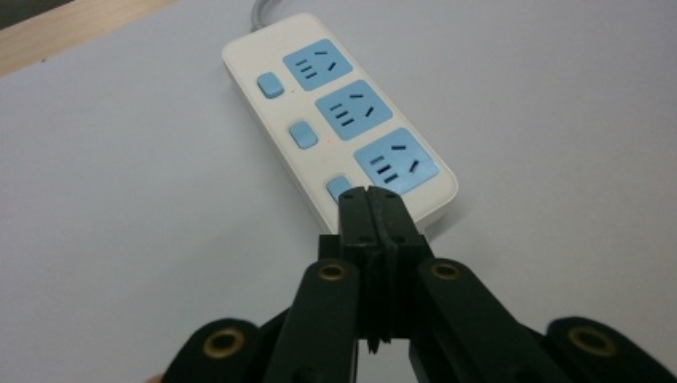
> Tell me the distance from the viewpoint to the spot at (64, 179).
It's roughly 22.0 centimeters from the lens.
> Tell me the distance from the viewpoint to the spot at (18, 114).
It's roughly 24.5 centimeters from the lens.
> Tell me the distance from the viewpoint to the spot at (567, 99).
It's roughly 24.1 centimeters from the lens.
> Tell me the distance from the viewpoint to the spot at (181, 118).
It's roughly 23.8 centimeters from the lens.
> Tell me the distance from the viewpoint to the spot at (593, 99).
It's roughly 24.1 centimeters from the lens.
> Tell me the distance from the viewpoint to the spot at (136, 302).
It's roughly 18.5 centimeters from the lens.
